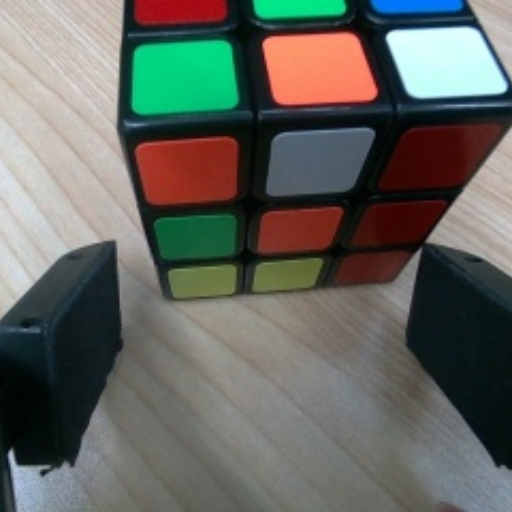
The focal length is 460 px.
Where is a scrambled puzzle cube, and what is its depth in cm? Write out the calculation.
Pixel: (318, 112)
Edge pixels: (124, 149), (491, 149)
Size in the image = 491 − 124 = 367 px
Physical size ≈ 4.8 cm
Distance = focal length × physical size / size in the image = 460 × 4.8 / 367 = 6.0 cm
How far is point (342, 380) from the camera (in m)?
0.10
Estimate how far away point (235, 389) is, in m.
0.10
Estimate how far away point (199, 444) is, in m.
0.10
